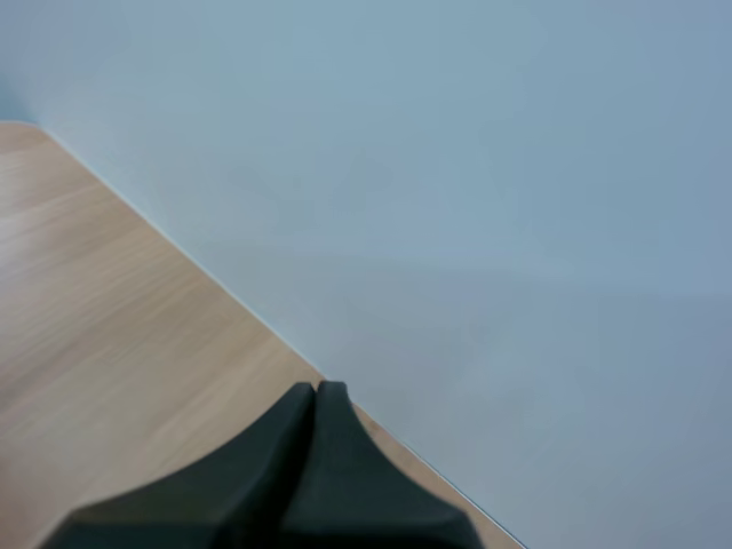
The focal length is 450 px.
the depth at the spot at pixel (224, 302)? The camera sees the spot at pixel (224, 302) at a depth of 18.1 in.
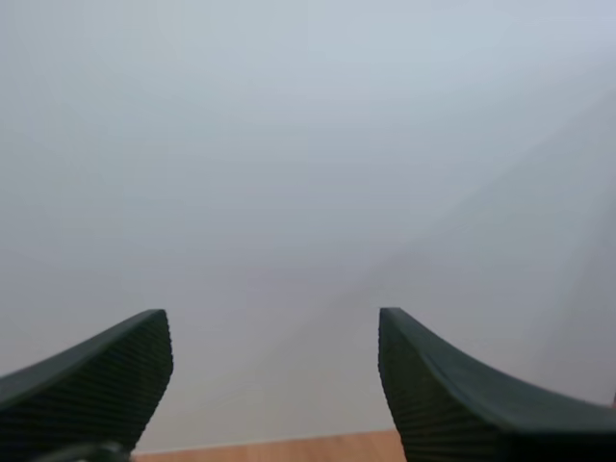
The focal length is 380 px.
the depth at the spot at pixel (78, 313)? The camera sees the spot at pixel (78, 313) at a depth of 17.8 in.
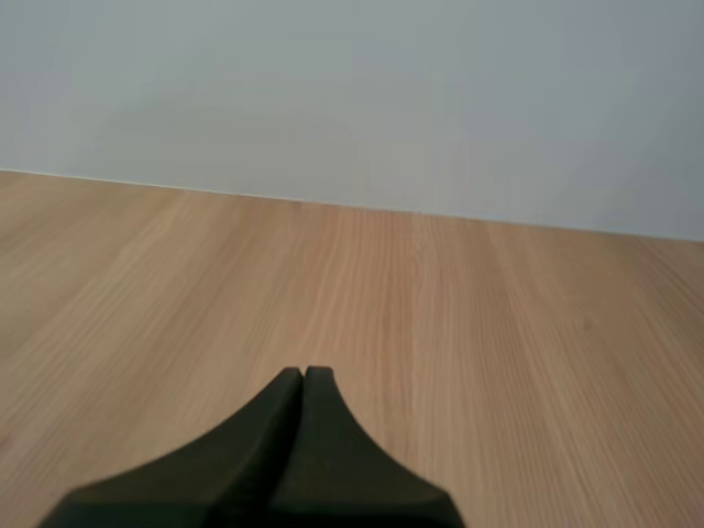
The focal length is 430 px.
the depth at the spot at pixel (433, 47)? The camera sees the spot at pixel (433, 47) at a depth of 15.1 in.
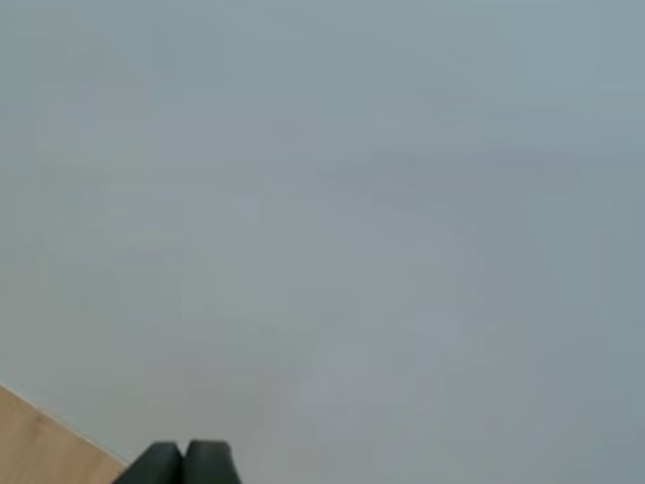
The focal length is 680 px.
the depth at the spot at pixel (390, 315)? The camera sees the spot at pixel (390, 315) at a depth of 11.1 in.
